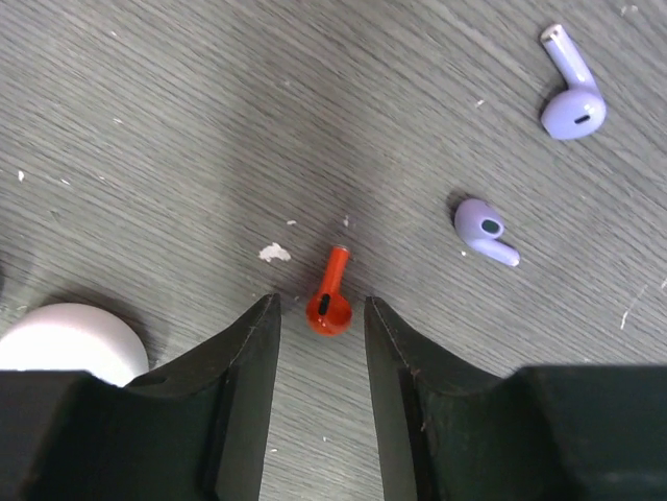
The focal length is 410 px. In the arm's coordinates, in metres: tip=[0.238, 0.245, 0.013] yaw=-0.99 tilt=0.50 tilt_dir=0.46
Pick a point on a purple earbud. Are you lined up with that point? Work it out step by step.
Purple earbud: pixel (575, 114)
Spot straight below the gripper: (321, 304)
Gap right in the image ~ 0.074 m
Gap up in the image ~ 0.067 m
Image right, in the arm's axes = (cos(yaw), sin(yaw)) = (cos(-0.99), sin(-0.99)) = (0.549, -0.836)
Image up, in the arm's axes = (-sin(yaw), cos(yaw)) = (0.836, 0.549)
Move = gap right * image right + gap up * image up = 0.074 * (0.549, -0.836) + 0.067 * (0.836, 0.549) = (0.097, -0.025) m
Goal = tip + move = (0.238, 0.245) + (0.097, -0.025) = (0.335, 0.220) m
Distance to move = sqrt(0.097**2 + (-0.025)**2) = 0.100 m
Lined up (within 0.02 m)? 0.100 >= 0.02, so no
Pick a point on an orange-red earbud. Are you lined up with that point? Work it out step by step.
Orange-red earbud: pixel (327, 310)
Spot straight below the gripper: (321, 304)
Gap right in the image ~ 0.002 m
Gap up in the image ~ 0.001 m
Image right, in the arm's axes = (cos(yaw), sin(yaw)) = (cos(-0.99), sin(-0.99)) = (0.549, -0.836)
Image up, in the arm's axes = (-sin(yaw), cos(yaw)) = (0.836, 0.549)
Move = gap right * image right + gap up * image up = 0.002 * (0.549, -0.836) + 0.001 * (0.836, 0.549) = (0.002, -0.001) m
Goal = tip + move = (0.238, 0.245) + (0.002, -0.001) = (0.240, 0.244) m
Distance to move = sqrt(0.002**2 + (-0.001)**2) = 0.002 m
Lined up (within 0.02 m)? 0.002 < 0.02, so yes
